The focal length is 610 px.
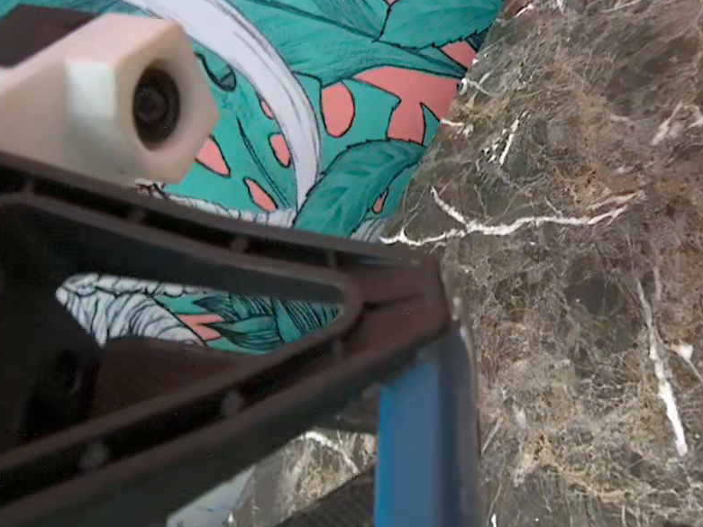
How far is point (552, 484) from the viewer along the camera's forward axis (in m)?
0.28

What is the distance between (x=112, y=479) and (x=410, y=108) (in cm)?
57.1

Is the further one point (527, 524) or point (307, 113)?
point (307, 113)

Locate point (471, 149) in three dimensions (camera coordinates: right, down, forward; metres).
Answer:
(0.101, -0.088, 0.489)

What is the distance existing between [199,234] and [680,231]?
0.25 m

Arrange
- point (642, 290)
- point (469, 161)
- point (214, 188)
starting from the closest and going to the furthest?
point (642, 290) → point (469, 161) → point (214, 188)

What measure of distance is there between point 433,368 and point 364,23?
0.54 m

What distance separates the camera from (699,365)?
0.766 ft

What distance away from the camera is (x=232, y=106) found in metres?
0.56

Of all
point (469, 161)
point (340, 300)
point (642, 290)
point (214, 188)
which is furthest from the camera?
point (214, 188)

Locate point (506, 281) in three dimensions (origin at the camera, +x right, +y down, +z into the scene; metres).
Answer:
(0.099, 0.011, 0.374)

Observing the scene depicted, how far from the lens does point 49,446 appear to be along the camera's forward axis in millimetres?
82

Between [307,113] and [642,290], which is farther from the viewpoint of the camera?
[307,113]

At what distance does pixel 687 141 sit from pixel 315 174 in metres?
0.37

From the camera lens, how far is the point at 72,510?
0.255 feet

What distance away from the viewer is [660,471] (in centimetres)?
23.3

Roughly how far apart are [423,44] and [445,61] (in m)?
0.03

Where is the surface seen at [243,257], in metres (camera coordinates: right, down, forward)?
(-0.015, -0.001, 0.101)

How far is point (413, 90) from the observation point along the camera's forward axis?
614 mm

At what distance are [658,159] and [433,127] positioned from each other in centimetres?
34.7

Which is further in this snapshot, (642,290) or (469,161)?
(469,161)

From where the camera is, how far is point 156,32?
0.17m

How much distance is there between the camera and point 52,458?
81 mm
